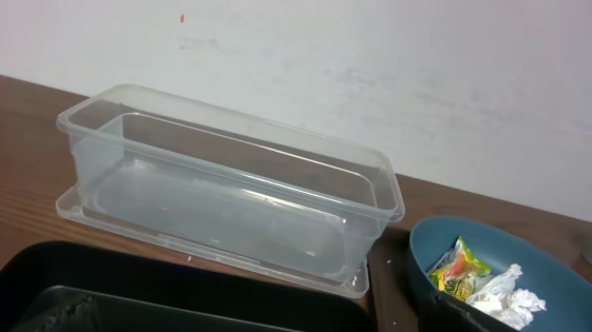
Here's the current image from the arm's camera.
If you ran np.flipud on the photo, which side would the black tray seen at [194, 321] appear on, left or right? left
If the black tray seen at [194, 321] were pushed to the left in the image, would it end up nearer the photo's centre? no
